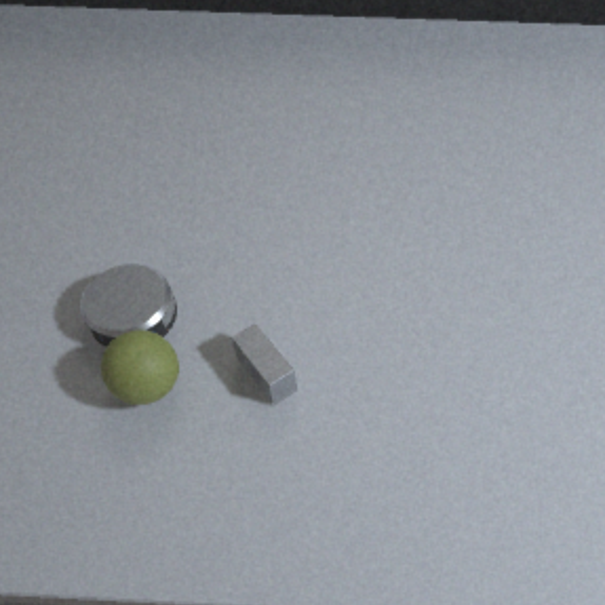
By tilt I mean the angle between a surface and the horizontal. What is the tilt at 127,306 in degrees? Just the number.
0
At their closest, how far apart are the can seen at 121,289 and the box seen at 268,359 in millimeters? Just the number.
73
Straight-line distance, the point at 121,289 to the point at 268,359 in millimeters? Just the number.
166
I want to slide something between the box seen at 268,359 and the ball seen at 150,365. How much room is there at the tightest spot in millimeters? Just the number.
51
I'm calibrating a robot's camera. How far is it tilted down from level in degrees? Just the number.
54
